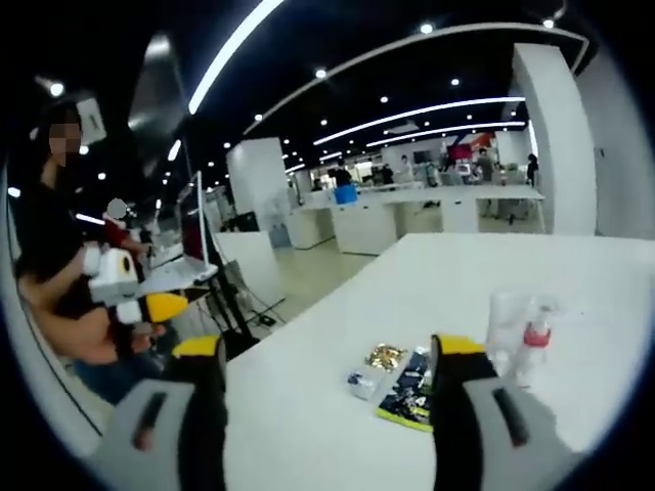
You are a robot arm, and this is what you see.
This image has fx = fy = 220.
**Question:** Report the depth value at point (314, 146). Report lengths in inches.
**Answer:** 211.6

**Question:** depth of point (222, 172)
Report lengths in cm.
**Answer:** 496.4

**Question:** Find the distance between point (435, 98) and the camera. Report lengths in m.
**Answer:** 3.438

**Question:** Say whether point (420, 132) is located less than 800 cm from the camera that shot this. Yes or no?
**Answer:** Yes.

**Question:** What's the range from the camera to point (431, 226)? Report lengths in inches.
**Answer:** 141.6

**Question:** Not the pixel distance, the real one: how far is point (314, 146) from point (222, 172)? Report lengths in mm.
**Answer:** 2569

